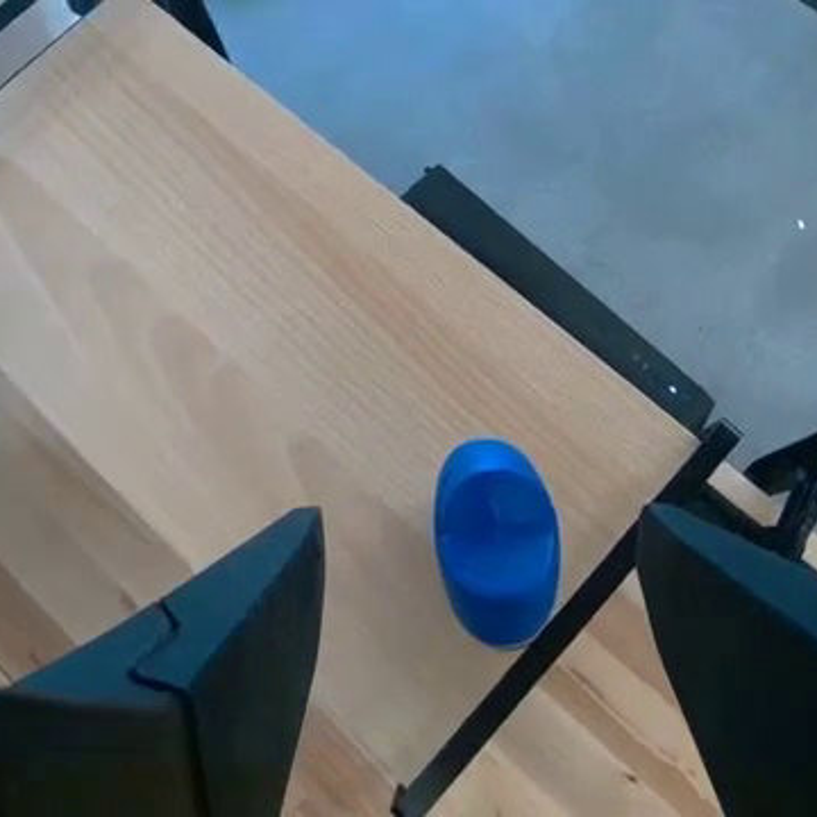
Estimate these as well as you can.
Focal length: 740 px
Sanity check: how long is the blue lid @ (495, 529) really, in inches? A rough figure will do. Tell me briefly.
The overall length of the blue lid @ (495, 529) works out to 3 inches.
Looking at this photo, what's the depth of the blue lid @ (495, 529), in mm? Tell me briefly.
The blue lid @ (495, 529) appears at a camera distance of 237 millimeters.
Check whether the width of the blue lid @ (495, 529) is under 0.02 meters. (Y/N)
N
